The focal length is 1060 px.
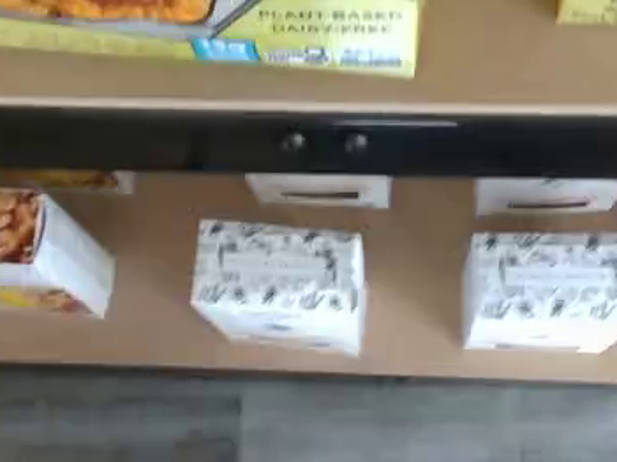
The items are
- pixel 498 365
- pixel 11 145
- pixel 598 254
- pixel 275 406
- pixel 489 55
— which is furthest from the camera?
pixel 275 406

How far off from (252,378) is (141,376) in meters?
0.109

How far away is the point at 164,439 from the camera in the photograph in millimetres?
1017

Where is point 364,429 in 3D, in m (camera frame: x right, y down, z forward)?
(0.053, 0.188, 1.000)

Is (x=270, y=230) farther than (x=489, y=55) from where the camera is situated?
Yes

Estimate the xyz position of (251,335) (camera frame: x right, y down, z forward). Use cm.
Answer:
(-5.0, 9.1, 92.0)

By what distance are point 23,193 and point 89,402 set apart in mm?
298

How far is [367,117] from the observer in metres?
0.328

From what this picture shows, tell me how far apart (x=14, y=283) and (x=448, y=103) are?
60.8 centimetres

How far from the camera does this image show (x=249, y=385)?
1.022 meters

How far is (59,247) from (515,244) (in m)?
0.353

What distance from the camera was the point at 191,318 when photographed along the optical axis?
97.9cm

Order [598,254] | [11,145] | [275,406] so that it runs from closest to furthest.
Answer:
[11,145]
[598,254]
[275,406]

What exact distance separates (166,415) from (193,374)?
4.6 cm

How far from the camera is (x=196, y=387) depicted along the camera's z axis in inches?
40.45

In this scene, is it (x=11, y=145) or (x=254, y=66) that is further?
(x=11, y=145)

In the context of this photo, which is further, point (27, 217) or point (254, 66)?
point (27, 217)

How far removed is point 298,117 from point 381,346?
63.9 cm

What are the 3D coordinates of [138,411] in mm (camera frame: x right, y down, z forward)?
(-164, 174, 1027)

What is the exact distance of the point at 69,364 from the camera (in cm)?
104.9

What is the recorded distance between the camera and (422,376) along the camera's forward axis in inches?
37.18

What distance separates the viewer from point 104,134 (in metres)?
0.355

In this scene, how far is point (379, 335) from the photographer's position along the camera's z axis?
3.121ft
